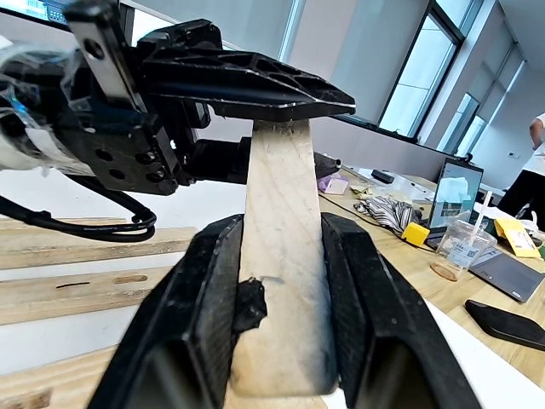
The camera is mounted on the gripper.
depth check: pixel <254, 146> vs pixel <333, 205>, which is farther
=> Pixel <333, 205>.
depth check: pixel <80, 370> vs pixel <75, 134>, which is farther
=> Pixel <80, 370>.
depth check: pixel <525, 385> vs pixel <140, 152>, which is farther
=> Pixel <525, 385>.
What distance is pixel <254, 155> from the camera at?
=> About 11 centimeters.
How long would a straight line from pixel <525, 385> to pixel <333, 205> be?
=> About 56 centimeters.
